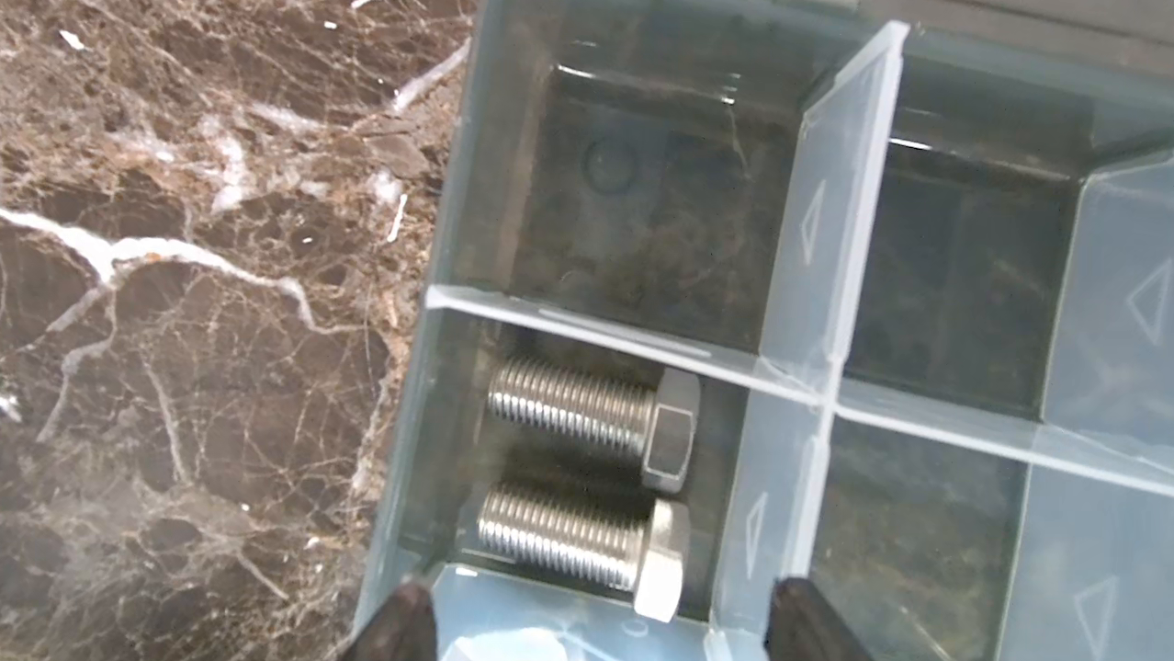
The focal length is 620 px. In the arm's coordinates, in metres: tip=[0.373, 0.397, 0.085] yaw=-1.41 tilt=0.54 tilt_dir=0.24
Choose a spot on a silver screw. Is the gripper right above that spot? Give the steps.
Silver screw: at (626, 553)
Where the gripper would land: (616, 505)
Gap right in the picture ≈ 0.002 m
Gap up in the picture ≈ -0.008 m
Picture right, in the arm's axes = (cos(yaw), sin(yaw)) = (cos(-1.41), sin(-1.41)) = (0.160, -0.987)
Picture up, in the arm's axes = (-sin(yaw), cos(yaw)) = (0.987, 0.160)
Move = gap right × picture right + gap up × picture up = 0.002 × (0.160, -0.987) + (-0.008) × (0.987, 0.160) = (-0.008, -0.003) m
New position = tip + move = (0.373, 0.397) + (-0.008, -0.003) = (0.365, 0.394) m
Distance to move = √((-0.008)² + (-0.003)²) = 0.009 m
Lined up (within 0.02 m)? 0.009 < 0.02, so yes
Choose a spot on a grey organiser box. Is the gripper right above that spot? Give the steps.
Grey organiser box: at (1055, 255)
Where the gripper would land: (616, 505)
Gap right in the picture ≈ 0.113 m
Gap up in the picture ≈ 0.058 m
Picture right, in the arm's axes = (cos(yaw), sin(yaw)) = (cos(-1.41), sin(-1.41)) = (0.160, -0.987)
Picture up, in the arm's axes = (-sin(yaw), cos(yaw)) = (0.987, 0.160)
Move = gap right × picture right + gap up × picture up = 0.113 × (0.160, -0.987) + 0.058 × (0.987, 0.160) = (0.075, -0.102) m
New position = tip + move = (0.373, 0.397) + (0.075, -0.102) = (0.448, 0.295) m
Distance to move = √(0.075² + (-0.102)²) = 0.127 m
Lined up (within 0.02 m)? 0.127 ≥ 0.02, so no
